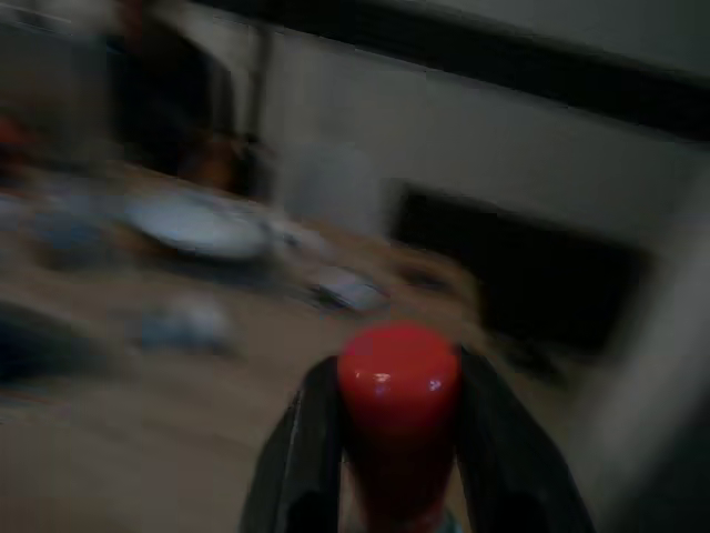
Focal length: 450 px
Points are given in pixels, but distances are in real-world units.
The straight-line distance between the point at 123,179 and the point at 476,434 is 948 mm.
Looking at the point at 148,428 and the point at 403,269, the camera sits closer to the point at 148,428.
Weighing the point at 476,434 against the point at 196,348 for camera distance, the nearer is the point at 476,434.
Along the camera's viewing axis, the point at 186,334 is 437 mm out.
